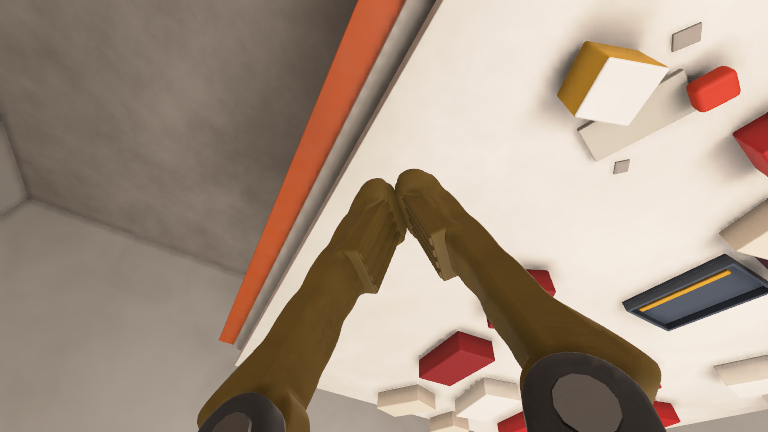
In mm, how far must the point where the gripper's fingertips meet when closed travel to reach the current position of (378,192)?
19

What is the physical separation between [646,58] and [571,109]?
7.4 cm

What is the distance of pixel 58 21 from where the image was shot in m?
1.158

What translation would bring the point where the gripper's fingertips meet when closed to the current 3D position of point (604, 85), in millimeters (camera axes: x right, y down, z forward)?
(206, -120, 167)

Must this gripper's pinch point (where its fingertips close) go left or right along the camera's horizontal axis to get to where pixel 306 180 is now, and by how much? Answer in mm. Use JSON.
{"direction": "left", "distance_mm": 147}

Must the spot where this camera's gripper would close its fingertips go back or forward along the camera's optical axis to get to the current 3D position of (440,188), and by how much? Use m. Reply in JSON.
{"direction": "back", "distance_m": 0.021}

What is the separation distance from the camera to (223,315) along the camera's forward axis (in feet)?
6.312

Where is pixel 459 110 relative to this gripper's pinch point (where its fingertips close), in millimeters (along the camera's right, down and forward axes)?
(87, -126, 257)

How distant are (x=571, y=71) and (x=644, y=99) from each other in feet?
0.249

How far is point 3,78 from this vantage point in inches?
52.30

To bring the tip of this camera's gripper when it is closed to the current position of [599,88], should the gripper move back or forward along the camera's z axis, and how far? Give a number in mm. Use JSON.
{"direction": "forward", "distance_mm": 169}

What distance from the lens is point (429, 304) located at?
2.264 feet

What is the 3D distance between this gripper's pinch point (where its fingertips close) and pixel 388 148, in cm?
31.4

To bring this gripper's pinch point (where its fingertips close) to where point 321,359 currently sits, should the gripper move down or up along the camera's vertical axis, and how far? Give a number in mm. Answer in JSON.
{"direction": "down", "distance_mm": 47}

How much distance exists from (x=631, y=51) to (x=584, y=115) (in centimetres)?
7.8

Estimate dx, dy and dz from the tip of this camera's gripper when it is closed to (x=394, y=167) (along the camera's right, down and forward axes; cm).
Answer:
(0.8, -6.4, 32.2)

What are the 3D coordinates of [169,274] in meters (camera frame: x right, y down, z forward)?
(-1.317, 0.359, 1.921)

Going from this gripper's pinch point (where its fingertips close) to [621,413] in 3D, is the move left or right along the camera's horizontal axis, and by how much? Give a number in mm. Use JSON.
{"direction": "right", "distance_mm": 27}

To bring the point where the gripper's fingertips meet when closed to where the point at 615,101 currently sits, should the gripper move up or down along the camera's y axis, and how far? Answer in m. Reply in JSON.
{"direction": "up", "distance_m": 0.108}

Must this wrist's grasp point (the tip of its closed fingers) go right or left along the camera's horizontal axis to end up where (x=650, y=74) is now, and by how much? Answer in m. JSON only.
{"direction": "right", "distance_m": 0.242}
